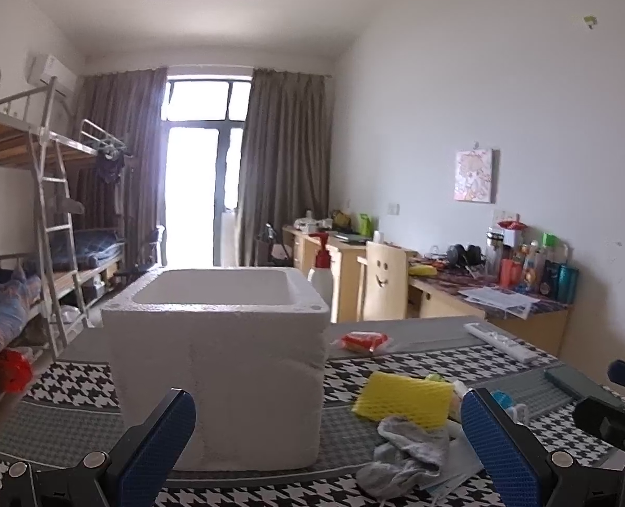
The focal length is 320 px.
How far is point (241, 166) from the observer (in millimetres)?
3710

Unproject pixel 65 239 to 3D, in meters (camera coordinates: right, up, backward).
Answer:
(-2.653, 0.260, -2.710)

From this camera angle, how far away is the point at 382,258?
4.539ft

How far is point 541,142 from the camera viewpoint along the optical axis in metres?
1.141

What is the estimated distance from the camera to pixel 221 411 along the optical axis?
0.227 metres

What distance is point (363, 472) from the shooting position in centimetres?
23.6

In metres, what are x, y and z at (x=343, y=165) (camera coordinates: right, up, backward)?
(0.341, 0.993, -3.517)

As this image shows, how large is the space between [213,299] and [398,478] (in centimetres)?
27.4

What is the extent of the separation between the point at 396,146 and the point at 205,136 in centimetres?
246.4

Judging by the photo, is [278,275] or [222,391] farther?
[278,275]

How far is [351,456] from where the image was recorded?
0.899ft

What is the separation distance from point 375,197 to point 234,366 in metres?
2.708

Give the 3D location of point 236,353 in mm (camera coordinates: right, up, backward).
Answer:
(-56, -72, -223)

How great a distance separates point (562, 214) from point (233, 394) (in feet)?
4.644

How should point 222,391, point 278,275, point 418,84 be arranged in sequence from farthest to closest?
1. point 418,84
2. point 278,275
3. point 222,391

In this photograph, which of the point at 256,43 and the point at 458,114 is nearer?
the point at 458,114

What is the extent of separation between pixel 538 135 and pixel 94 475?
166.8 cm

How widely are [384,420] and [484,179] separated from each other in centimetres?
157.5

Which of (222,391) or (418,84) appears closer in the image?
(222,391)

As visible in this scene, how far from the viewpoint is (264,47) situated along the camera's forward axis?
3.513 meters

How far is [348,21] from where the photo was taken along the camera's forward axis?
9.322 ft

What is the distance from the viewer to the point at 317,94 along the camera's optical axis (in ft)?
12.538

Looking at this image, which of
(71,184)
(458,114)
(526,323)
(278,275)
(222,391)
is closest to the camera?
(222,391)
